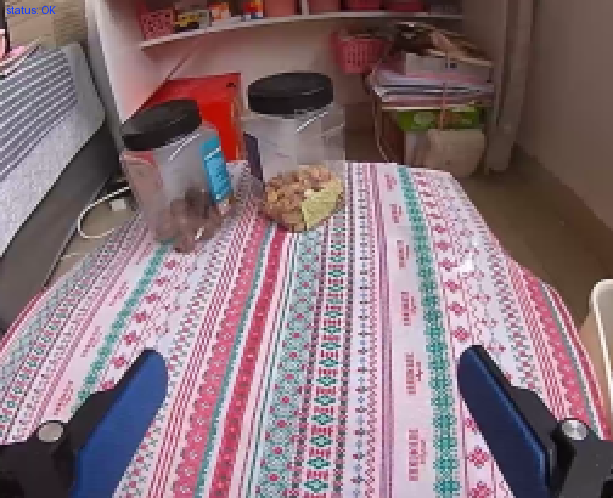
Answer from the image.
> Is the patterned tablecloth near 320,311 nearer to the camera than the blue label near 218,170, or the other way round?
the patterned tablecloth
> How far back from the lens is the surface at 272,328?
~339 mm
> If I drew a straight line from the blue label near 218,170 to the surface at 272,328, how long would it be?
~196 mm
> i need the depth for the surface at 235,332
~337 mm
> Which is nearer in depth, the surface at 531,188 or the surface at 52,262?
the surface at 52,262
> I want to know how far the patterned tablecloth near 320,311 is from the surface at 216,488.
~186 mm
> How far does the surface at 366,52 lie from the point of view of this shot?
~974 mm
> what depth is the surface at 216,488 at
~225 mm
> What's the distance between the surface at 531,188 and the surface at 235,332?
~945 mm
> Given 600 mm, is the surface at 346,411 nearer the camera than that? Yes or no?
yes
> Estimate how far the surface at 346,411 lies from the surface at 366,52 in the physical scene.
~1002 mm
